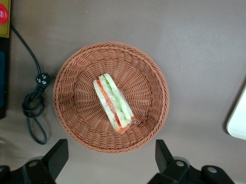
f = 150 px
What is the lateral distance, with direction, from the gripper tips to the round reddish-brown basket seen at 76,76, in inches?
left: 4.5 inches
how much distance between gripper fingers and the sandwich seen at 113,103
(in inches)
around 6.9 inches
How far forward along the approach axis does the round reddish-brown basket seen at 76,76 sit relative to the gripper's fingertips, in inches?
around 9.9 inches
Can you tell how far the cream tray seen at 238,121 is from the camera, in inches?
around 16.8 inches
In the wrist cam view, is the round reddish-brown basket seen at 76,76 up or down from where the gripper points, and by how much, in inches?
up: 2.3 inches
